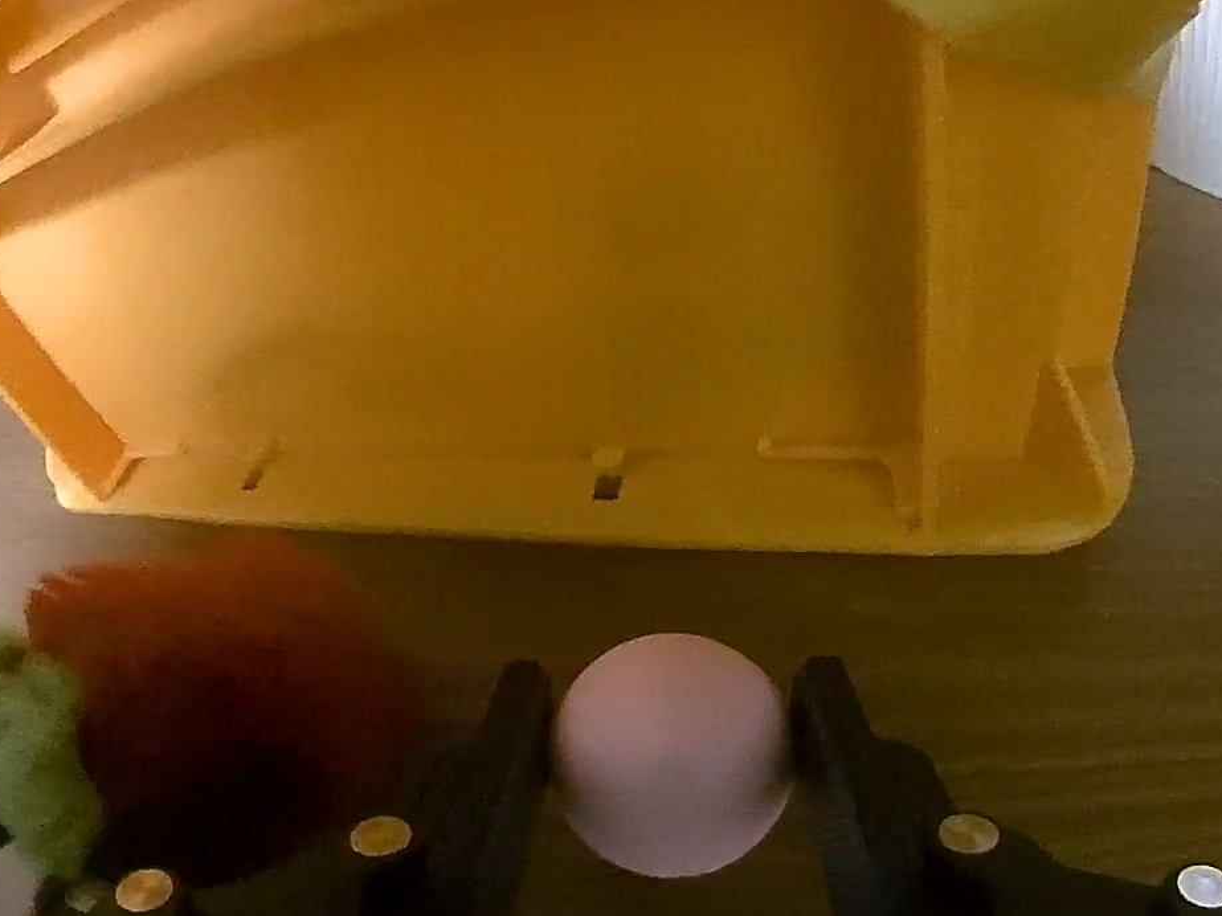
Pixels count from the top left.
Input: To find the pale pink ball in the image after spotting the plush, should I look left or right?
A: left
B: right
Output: B
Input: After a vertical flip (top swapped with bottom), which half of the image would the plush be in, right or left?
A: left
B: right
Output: A
